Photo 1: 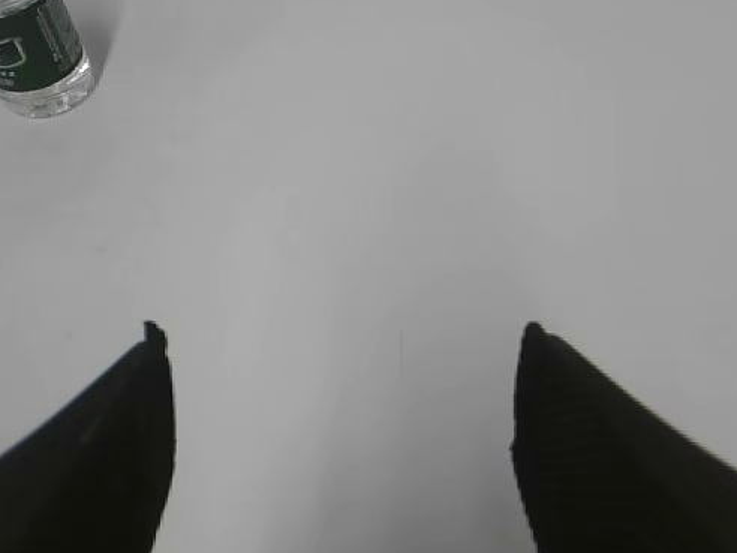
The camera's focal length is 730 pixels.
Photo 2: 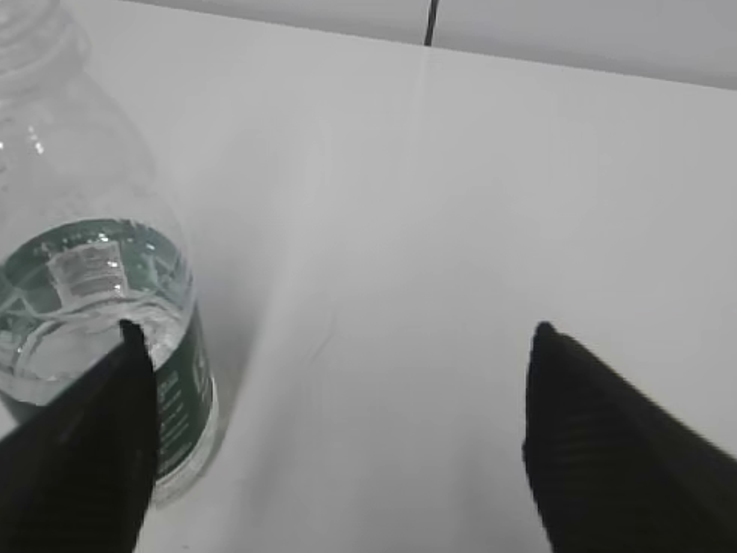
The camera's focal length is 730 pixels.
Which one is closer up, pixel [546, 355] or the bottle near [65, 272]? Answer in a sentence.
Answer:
Checking pixel [546, 355] against the bottle near [65, 272], the one with less depth is pixel [546, 355].
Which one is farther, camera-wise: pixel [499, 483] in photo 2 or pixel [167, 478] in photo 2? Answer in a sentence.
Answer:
Ranking pixel [499, 483] in photo 2 and pixel [167, 478] in photo 2 by depth, the farther comes out as pixel [499, 483] in photo 2.
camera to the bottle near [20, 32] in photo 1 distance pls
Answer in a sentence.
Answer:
The camera depth at the bottle near [20, 32] in photo 1 is 39.3 cm.
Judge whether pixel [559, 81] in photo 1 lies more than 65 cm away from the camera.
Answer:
No
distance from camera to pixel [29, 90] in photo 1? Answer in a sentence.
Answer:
Pixel [29, 90] in photo 1 sits 42.5 cm from the camera.
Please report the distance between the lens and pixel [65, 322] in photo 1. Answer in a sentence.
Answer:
Looking through the camera, pixel [65, 322] in photo 1 is about 37.2 cm away.
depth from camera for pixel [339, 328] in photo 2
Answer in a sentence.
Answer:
The distance between the lens and pixel [339, 328] in photo 2 is 29.6 cm.
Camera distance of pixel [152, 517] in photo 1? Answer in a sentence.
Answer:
From where the picture was taken, pixel [152, 517] in photo 1 is about 11.1 cm away.
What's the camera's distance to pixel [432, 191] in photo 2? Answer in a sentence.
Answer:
Relative to the camera, pixel [432, 191] in photo 2 sits at a depth of 35.3 cm.
